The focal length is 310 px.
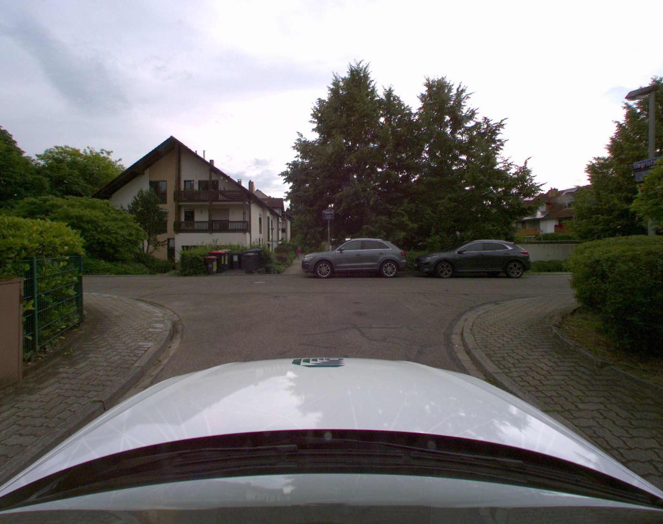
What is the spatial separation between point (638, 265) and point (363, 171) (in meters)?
14.8

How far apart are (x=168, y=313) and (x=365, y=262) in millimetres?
7810

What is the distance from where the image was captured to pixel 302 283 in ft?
35.3

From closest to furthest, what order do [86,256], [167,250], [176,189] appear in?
[86,256], [176,189], [167,250]

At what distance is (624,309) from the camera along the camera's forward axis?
160 inches

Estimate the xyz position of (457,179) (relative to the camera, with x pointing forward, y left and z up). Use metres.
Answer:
(16.74, -6.62, 4.35)

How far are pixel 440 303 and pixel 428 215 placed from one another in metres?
9.47

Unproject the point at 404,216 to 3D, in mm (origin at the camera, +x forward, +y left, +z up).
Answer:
(15858, -3583, 2275)

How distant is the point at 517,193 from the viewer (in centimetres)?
1685

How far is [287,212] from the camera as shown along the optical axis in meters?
72.3

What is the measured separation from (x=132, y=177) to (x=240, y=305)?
2832cm

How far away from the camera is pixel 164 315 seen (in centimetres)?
631

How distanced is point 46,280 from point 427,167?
16363 mm

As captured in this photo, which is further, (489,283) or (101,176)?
(101,176)

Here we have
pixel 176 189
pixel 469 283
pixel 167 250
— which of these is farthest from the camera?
pixel 167 250

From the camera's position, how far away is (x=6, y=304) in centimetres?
291

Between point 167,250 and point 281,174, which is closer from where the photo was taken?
point 281,174

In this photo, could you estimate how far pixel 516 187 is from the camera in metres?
17.4

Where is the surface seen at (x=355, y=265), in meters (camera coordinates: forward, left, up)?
(12.54, -0.89, -0.12)

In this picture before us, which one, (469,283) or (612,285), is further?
(469,283)

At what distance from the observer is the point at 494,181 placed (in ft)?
50.0

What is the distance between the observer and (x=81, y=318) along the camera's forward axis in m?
4.78

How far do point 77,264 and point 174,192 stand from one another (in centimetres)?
2772
